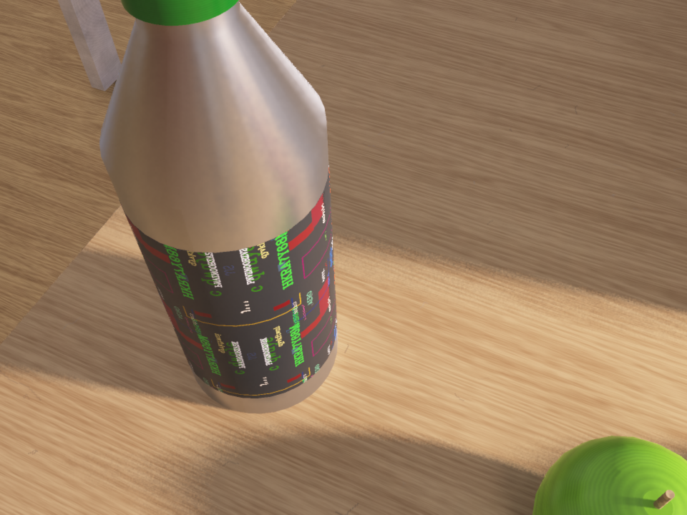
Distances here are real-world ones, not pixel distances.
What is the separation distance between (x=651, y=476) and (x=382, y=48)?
309 millimetres

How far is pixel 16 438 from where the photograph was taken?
278 mm

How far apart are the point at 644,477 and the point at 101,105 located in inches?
57.52

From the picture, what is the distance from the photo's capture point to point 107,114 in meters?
0.189

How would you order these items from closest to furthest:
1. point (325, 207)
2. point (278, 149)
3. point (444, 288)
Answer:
1. point (278, 149)
2. point (325, 207)
3. point (444, 288)

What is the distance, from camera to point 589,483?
0.695ft

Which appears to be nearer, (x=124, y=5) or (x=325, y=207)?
(x=124, y=5)

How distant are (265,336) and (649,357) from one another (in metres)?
0.173

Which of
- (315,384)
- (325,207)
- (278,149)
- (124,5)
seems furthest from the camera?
(315,384)

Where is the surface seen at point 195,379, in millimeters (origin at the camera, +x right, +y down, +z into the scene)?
(-64, 53, 291)

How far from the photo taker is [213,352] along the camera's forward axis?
244mm

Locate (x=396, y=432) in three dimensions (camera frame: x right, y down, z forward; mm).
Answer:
(22, 72, 277)

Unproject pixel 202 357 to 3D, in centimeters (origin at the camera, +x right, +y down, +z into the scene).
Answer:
(-5.3, 3.7, 25.2)

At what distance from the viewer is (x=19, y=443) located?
0.277m

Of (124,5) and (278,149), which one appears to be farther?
(278,149)

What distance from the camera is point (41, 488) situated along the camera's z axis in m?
0.266

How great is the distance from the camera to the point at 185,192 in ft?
0.582

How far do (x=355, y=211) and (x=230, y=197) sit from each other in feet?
0.573

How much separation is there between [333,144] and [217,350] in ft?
0.566

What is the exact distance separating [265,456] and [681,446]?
0.548 ft

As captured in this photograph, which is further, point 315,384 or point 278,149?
point 315,384

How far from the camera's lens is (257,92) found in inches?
6.81

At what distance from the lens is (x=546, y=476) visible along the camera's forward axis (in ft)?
0.762
